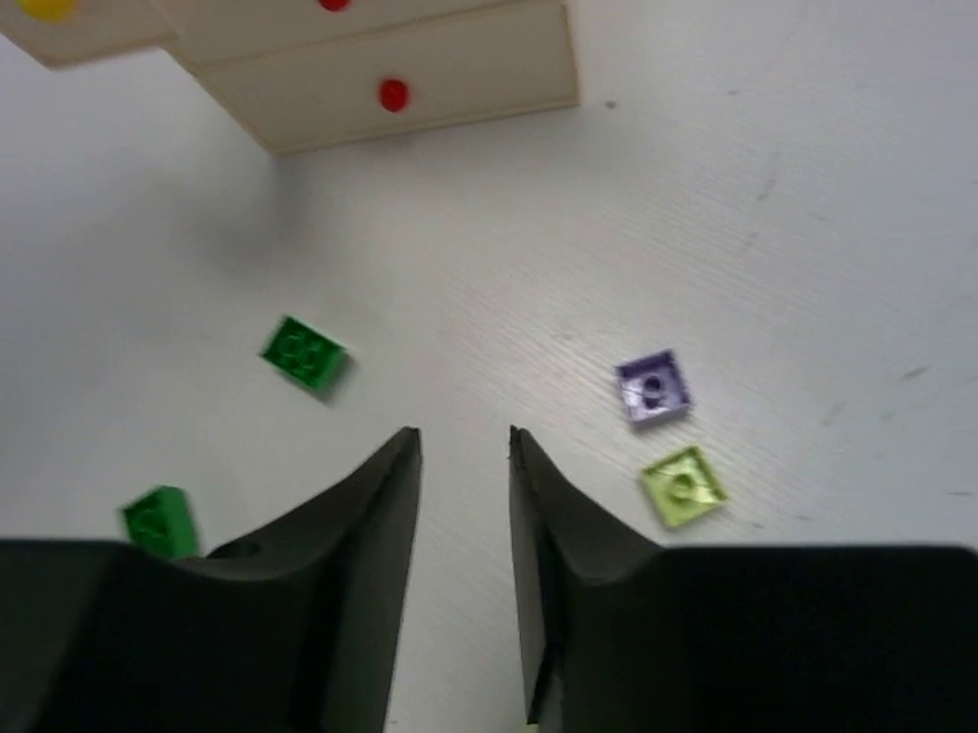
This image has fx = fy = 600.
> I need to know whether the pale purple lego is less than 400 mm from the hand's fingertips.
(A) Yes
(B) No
A
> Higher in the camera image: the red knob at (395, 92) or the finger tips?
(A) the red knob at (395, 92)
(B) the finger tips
A
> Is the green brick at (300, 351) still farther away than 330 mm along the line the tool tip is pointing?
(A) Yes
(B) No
B
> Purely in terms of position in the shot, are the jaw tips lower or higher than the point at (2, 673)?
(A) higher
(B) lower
A
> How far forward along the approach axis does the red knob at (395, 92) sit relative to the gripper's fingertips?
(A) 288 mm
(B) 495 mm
A
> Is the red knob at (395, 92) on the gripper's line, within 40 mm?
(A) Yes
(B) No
B
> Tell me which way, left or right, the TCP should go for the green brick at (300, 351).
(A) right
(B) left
B
